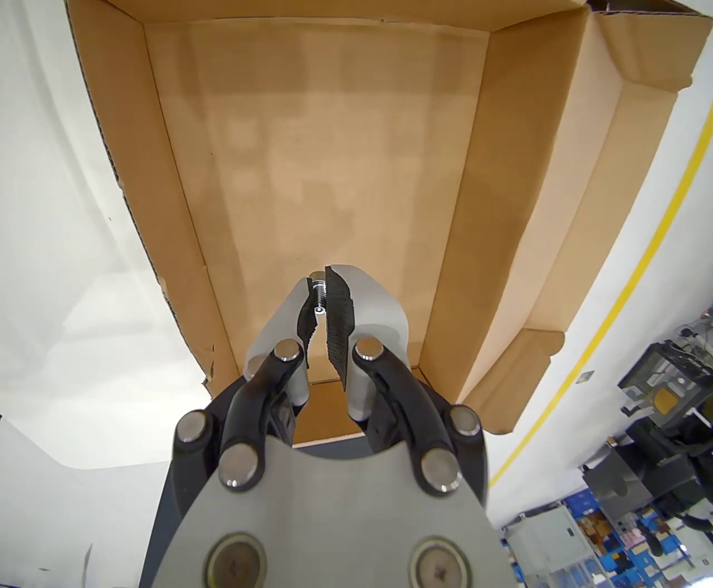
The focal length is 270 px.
Is the camera more than 8 centimetres away from the spot at column 229, row 36? Format: JSON
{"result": true}
Can you tell if the spot at column 544, row 555 is closer to the camera than the spot at column 221, row 204? Format: JSON
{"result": false}
How far from the spot at column 229, row 36 is the spot at column 544, row 555? Measure in cm. Format: JSON
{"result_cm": 644.6}
